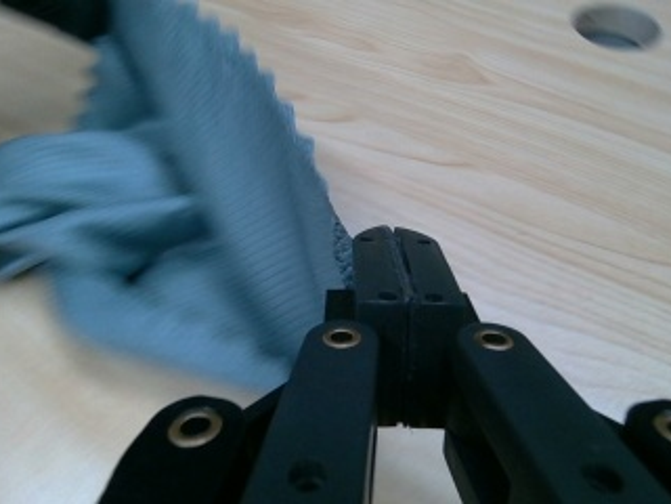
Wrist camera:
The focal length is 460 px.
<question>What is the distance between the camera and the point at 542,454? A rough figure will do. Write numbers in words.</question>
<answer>Two inches.</answer>
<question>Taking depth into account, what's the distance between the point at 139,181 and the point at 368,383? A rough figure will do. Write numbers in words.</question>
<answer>Six inches.</answer>
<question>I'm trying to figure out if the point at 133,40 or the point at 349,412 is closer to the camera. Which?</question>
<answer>The point at 349,412.</answer>
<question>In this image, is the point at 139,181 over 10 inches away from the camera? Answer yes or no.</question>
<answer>No.</answer>
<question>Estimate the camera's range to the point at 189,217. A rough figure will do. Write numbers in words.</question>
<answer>Seven inches.</answer>
